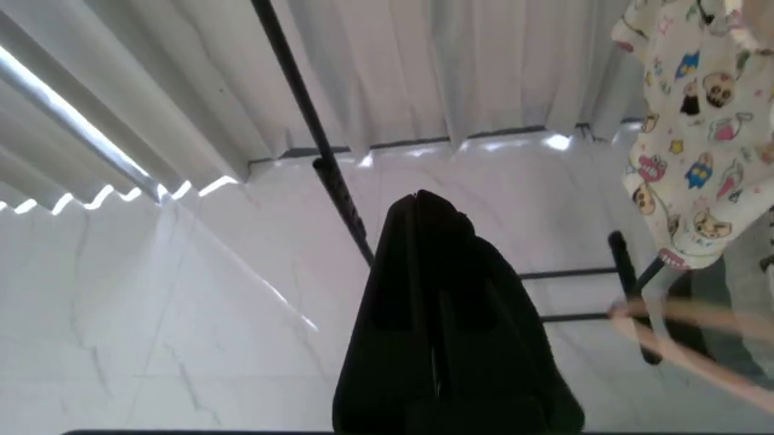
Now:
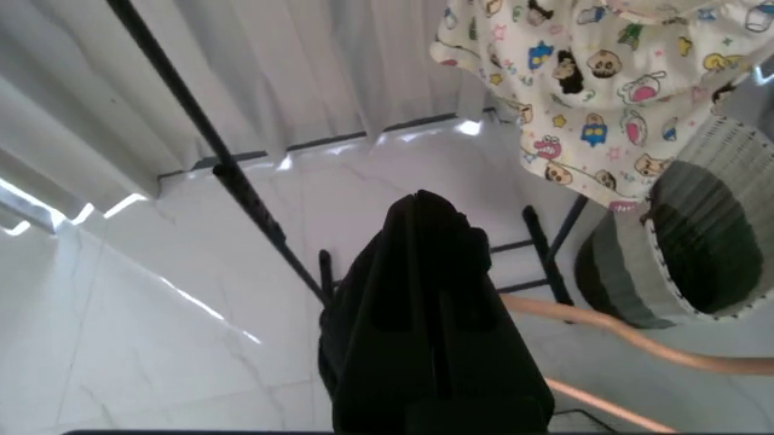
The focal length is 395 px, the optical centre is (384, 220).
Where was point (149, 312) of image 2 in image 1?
[228, 286]
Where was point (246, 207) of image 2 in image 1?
[336, 200]
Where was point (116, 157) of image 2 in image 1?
[216, 141]
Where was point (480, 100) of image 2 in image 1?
[574, 115]
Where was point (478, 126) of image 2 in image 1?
[568, 141]
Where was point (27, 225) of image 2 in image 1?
[138, 192]
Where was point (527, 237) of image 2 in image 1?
[611, 264]
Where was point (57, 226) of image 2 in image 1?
[161, 197]
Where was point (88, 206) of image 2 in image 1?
[187, 183]
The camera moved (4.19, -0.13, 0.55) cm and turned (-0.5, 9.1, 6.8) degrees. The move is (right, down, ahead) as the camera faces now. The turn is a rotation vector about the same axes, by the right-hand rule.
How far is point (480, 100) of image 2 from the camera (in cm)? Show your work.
Match in image 1: (574, 115)
Lens distortion: small
Without the rotation = (574, 115) rotated by (0.5, -9.1, -6.8) degrees = (489, 100)
Disparity in x = 489 - 480 = 9 px, too small to triangulate
Depth ≈ 151.4 cm
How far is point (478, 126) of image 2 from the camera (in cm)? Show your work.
Match in image 1: (568, 141)
Lens distortion: small
Without the rotation = (568, 141) rotated by (0.5, -9.1, -6.8) degrees = (487, 125)
Disparity in x = 487 - 478 = 9 px, too small to triangulate
Depth ≈ 158.2 cm
